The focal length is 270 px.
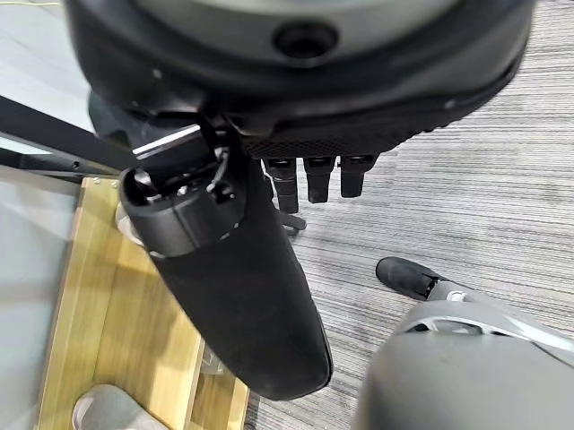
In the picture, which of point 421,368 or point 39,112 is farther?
point 39,112

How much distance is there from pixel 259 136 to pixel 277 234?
24 millimetres

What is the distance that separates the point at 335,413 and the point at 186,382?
355 millimetres

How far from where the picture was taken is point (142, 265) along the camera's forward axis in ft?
1.55

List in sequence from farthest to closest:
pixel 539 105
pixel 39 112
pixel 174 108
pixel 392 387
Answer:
1. pixel 539 105
2. pixel 39 112
3. pixel 392 387
4. pixel 174 108

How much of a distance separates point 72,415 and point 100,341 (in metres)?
0.12

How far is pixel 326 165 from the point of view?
107 mm

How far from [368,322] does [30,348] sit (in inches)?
23.16

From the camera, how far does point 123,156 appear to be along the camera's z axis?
26.2 centimetres

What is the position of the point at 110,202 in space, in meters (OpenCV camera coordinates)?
(-0.304, -0.036, 0.476)

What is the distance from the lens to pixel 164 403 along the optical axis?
15.98 inches

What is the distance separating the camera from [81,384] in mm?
462

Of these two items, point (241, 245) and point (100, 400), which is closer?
point (241, 245)

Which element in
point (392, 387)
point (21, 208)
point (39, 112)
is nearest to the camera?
point (392, 387)

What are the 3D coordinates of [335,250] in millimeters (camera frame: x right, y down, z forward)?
(116, 61, 618)

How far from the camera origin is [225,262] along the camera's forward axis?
6.1 cm

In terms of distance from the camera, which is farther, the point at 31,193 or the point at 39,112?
the point at 31,193

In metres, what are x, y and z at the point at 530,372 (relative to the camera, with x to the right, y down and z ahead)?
(0.088, 0.054, 0.096)

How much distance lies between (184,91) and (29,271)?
1.685 ft

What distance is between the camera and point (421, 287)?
48.2cm

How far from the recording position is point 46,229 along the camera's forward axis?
0.41 meters

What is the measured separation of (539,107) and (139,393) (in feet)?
2.92

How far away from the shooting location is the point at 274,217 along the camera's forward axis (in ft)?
0.23
